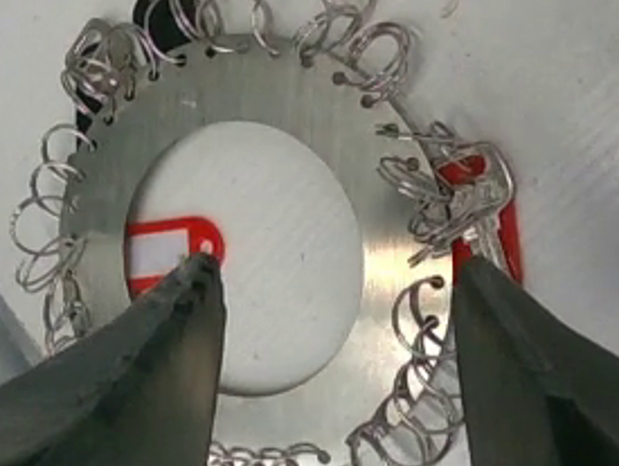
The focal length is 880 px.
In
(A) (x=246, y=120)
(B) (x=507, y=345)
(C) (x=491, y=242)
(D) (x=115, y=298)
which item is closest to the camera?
(B) (x=507, y=345)

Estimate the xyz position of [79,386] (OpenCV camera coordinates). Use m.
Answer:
(-0.023, 0.015, 0.091)

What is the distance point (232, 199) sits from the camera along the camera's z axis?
0.28 m

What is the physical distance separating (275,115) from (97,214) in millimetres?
77

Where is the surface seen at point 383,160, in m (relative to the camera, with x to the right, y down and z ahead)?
(0.022, -0.021, 0.256)

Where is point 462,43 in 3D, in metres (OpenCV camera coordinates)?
(0.044, -0.054, 0.245)

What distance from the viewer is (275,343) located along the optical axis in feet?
0.92

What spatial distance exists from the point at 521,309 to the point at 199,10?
196 millimetres

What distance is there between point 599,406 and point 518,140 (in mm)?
164

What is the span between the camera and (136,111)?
29.5 cm

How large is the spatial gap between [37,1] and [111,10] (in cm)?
3.5

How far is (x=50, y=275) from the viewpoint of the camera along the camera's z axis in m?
0.32

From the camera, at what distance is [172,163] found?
293 mm

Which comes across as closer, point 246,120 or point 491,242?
point 491,242

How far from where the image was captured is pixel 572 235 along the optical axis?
0.23m

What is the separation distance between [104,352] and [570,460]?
5.2 centimetres

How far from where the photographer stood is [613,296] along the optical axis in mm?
231

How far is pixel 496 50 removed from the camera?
0.24 metres

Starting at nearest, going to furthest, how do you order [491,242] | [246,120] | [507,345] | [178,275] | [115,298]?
[507,345]
[178,275]
[491,242]
[246,120]
[115,298]

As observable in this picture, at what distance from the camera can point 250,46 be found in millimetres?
274

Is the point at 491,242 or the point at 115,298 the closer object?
the point at 491,242

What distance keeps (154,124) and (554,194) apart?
0.439 feet
